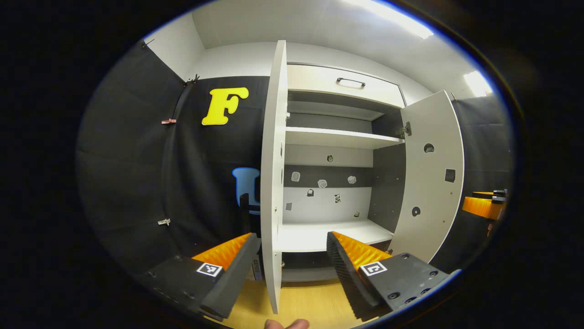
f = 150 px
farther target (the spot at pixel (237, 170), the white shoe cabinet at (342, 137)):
spot at pixel (237, 170)
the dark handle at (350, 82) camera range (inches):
17.2
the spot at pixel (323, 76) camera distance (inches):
17.1
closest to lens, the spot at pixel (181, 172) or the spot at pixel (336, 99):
spot at pixel (336, 99)
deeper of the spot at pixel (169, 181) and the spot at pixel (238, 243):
spot at pixel (169, 181)
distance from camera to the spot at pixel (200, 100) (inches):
30.0
